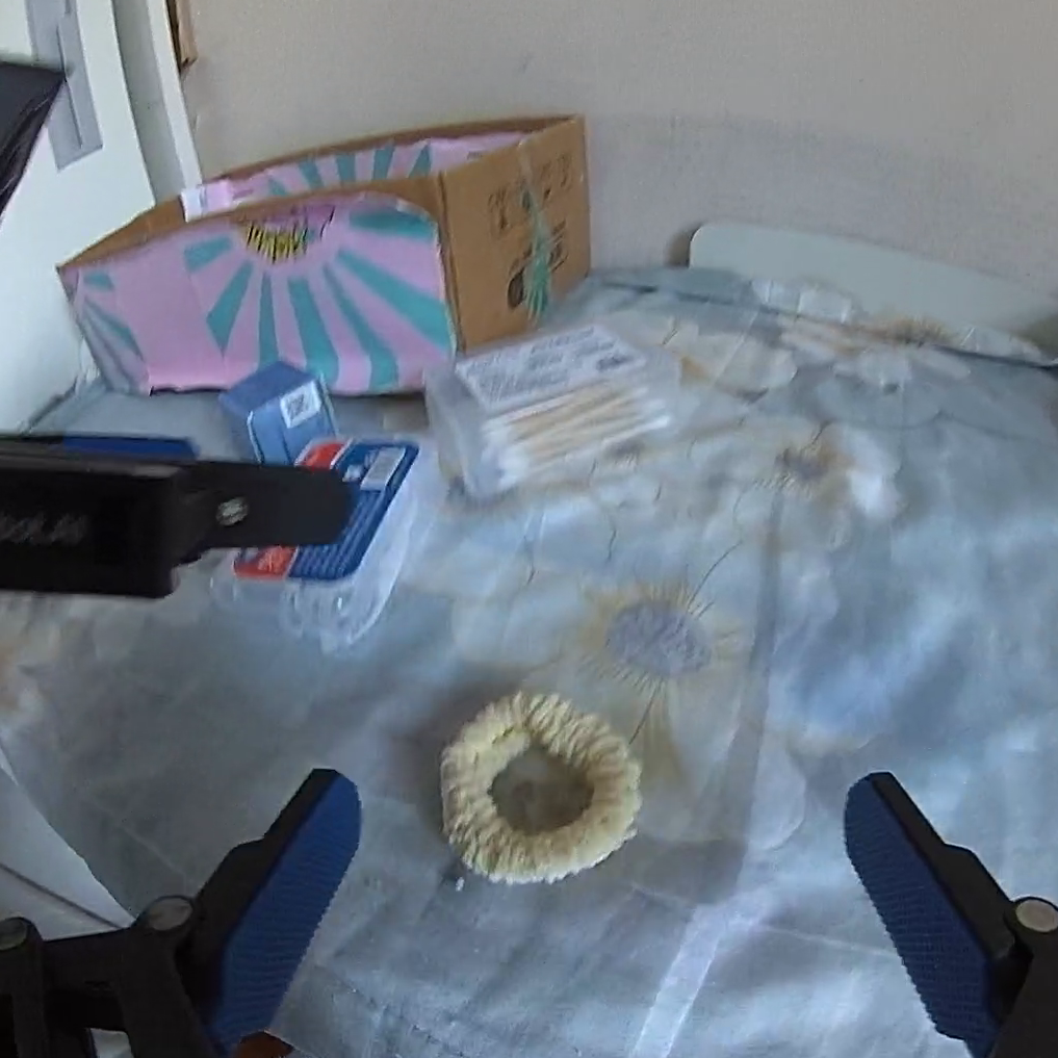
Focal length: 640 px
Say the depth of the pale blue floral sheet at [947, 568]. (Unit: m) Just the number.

0.176

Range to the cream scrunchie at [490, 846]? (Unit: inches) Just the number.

4.9

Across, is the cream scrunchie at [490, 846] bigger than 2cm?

yes

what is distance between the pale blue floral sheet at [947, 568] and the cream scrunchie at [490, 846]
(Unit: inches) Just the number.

6.0

